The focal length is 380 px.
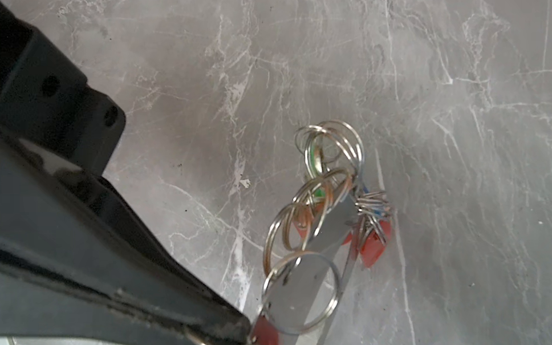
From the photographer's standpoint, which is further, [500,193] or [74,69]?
[500,193]

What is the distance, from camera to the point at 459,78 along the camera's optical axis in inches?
10.25

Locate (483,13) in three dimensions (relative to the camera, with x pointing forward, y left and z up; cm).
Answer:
(27.2, -14.4, 10.2)

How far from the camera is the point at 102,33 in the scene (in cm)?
34.4

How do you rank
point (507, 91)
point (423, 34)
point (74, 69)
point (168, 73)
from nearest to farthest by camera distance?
point (74, 69) < point (507, 91) < point (423, 34) < point (168, 73)

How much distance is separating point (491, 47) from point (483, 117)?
49 millimetres

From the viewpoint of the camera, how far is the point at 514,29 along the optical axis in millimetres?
263

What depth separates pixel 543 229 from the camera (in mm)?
220

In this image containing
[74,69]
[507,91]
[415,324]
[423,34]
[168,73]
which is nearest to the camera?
[74,69]

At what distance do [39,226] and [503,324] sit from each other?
0.228 meters

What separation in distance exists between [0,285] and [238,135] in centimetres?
21.0

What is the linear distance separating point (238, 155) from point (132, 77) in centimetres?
11.8

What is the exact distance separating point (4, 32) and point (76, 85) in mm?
25

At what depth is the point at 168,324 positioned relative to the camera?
0.089 meters

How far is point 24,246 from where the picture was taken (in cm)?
8.2

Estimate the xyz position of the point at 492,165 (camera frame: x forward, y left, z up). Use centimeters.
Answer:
(23.8, -13.4, 0.4)

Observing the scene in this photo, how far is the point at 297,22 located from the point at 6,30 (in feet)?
0.742

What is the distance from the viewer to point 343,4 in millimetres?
299

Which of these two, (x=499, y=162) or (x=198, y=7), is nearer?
(x=499, y=162)

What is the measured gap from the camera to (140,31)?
1.099 feet

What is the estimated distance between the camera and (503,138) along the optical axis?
0.242 m

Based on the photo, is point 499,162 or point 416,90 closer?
point 499,162

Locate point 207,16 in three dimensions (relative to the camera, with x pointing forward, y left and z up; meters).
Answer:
(0.324, 0.056, 0.118)
